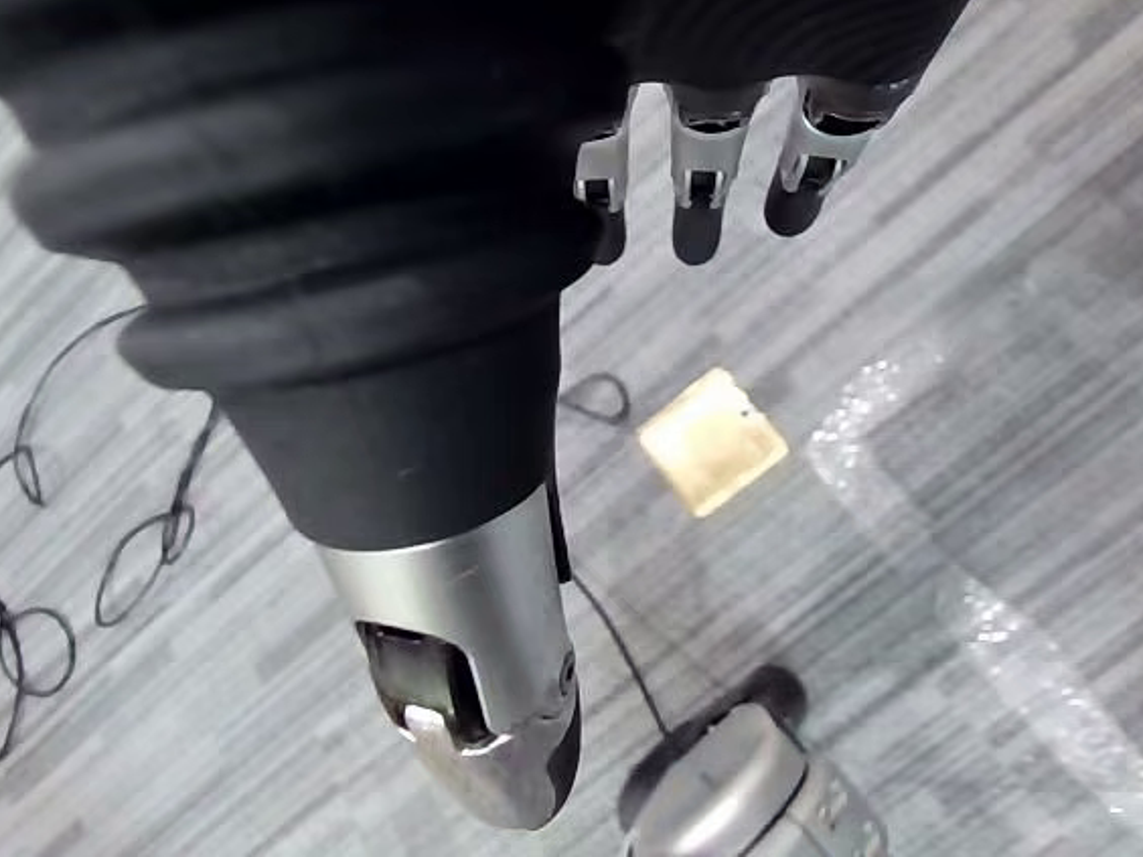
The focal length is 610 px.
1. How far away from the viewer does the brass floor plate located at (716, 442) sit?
60.8 cm
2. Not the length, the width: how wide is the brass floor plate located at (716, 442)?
11.4 cm
